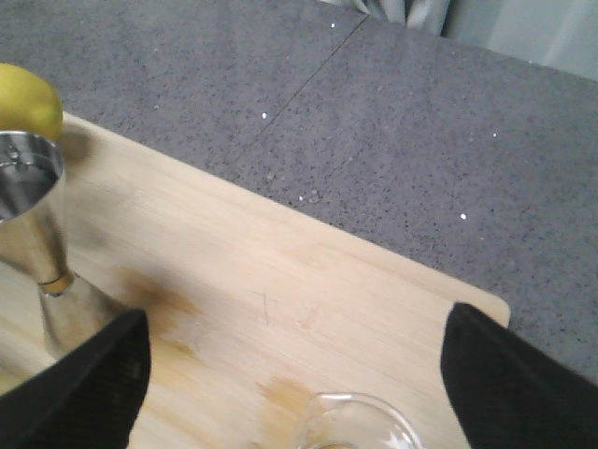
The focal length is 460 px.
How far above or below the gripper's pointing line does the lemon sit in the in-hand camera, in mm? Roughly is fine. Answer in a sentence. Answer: The up/down offset of the lemon from the tool axis, in the gripper's frame, is 36 mm up.
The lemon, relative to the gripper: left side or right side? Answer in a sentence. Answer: To bring the tool in line with the lemon, nudge it left.
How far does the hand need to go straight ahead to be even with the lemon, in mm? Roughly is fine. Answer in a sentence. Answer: Projected onto the approach axis, the distance from the fingertips to the lemon comes to 191 mm.
